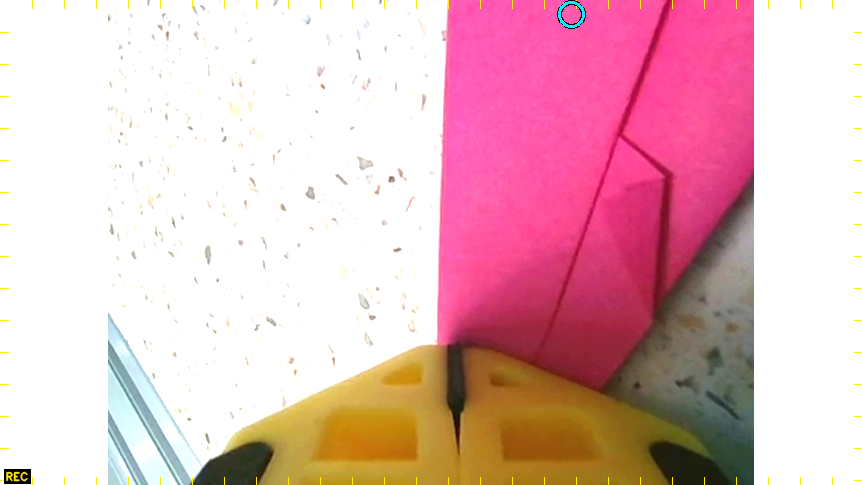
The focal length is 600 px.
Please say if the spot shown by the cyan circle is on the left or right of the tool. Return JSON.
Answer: {"answer": "right"}
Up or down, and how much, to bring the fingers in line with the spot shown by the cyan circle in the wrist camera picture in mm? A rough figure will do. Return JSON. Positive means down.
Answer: {"down_mm": -56}
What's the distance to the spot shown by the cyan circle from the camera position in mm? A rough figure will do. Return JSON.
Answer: {"answer_mm": 69}
